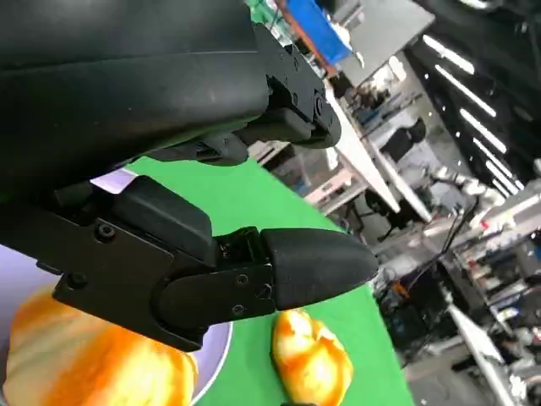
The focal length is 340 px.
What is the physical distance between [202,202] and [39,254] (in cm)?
32.7

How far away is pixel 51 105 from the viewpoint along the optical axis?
5.1cm

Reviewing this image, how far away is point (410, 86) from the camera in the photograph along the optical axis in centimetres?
519.1

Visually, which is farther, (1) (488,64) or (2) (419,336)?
(1) (488,64)

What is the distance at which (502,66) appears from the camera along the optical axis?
435.3 centimetres

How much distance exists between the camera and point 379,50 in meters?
1.244

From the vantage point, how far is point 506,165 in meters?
4.857

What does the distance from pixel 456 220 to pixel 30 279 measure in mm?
2707

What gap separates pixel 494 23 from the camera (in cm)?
402.9

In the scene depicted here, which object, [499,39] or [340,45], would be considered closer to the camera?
[340,45]

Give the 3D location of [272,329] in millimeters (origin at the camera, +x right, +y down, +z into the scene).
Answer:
(-3, 135, 357)

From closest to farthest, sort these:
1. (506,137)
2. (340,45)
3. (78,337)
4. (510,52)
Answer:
1. (78,337)
2. (340,45)
3. (510,52)
4. (506,137)

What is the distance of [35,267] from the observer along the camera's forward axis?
20.8cm

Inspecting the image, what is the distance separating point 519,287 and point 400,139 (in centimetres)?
163.8

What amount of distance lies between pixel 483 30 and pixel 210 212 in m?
5.267

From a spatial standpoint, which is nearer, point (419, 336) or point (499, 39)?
point (419, 336)

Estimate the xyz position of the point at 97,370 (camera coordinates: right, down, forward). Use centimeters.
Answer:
(-7.6, 7.2, 14.1)

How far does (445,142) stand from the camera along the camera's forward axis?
5287 millimetres

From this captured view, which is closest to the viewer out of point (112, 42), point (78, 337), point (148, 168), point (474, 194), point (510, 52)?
point (112, 42)

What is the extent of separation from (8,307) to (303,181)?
2.236 m

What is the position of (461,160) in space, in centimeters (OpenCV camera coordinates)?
(295.1, -70.2, 524.5)

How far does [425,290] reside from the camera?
2357mm

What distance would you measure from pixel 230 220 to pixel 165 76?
0.366 meters
